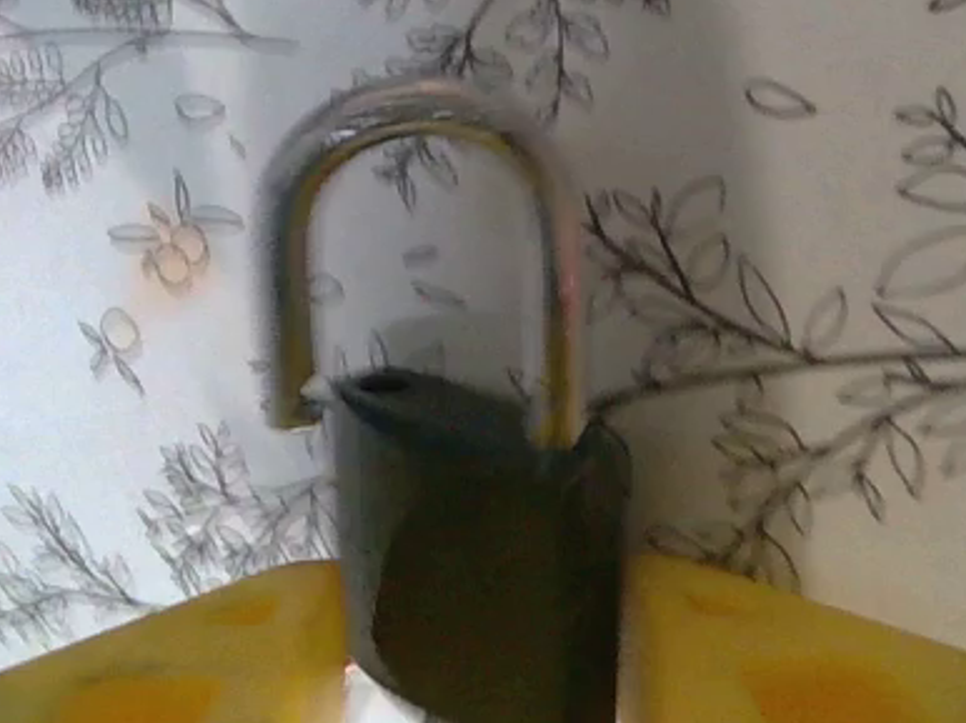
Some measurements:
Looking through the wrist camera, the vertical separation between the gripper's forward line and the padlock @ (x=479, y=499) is 0.016 m up.
